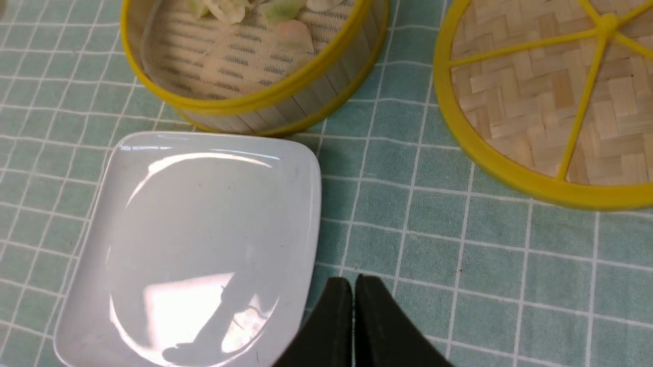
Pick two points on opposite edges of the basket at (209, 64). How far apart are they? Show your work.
True size ≈ 22.8 cm
Edge pixels: (132, 68), (372, 68)
Size in the image = 372 − 132 = 240 px
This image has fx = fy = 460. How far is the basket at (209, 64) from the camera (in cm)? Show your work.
Depth = focal length × true size / size in the image = 460 × 22.8 / 240 = 43.7 cm
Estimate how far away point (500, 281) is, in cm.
35.9
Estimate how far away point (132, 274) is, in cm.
45.0
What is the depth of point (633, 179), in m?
0.337
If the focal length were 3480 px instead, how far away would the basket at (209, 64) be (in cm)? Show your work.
Depth = focal length × true size / size in the image = 3480 × 22.8 / 240 = 330.6 cm
